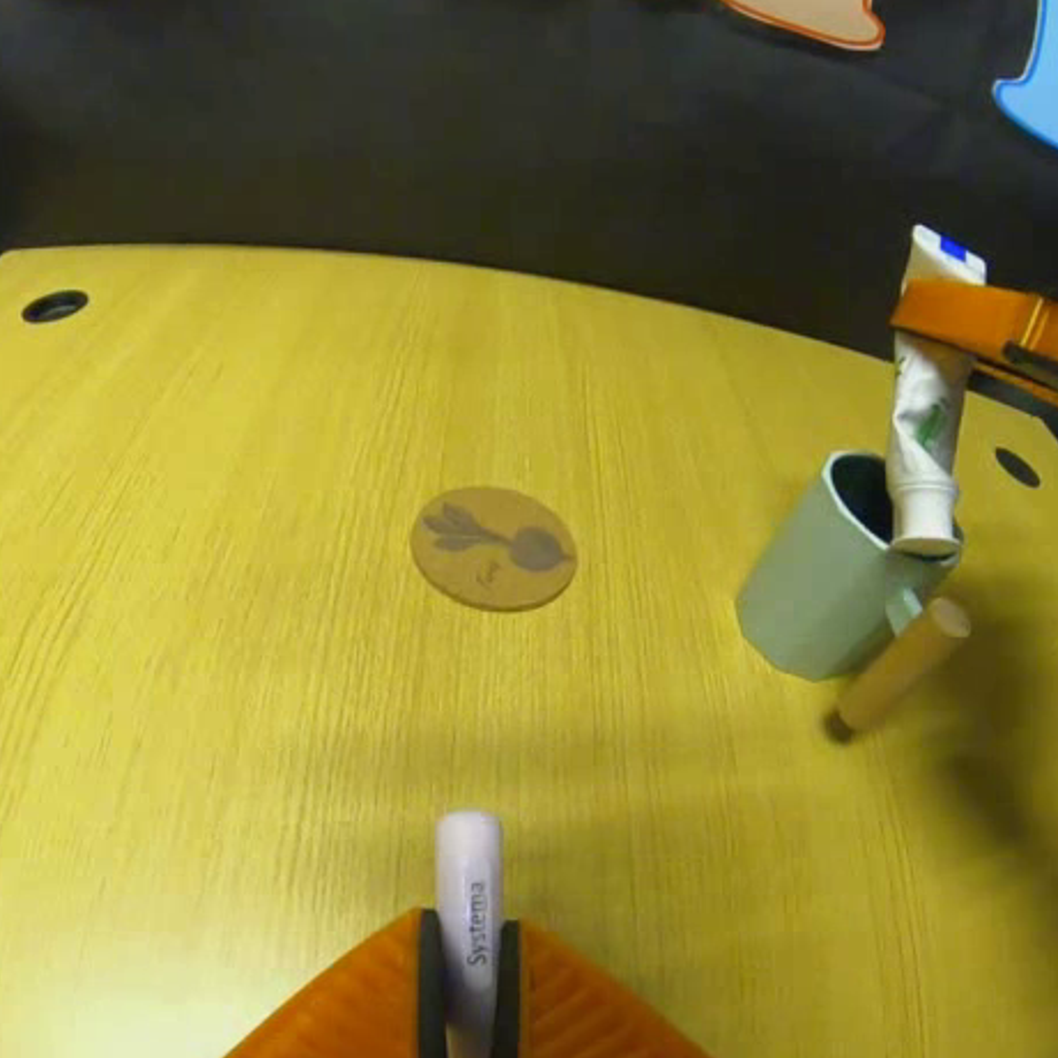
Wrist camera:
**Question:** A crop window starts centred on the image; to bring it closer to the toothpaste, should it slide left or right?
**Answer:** right

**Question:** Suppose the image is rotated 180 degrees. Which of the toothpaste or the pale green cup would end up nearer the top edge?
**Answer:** the pale green cup

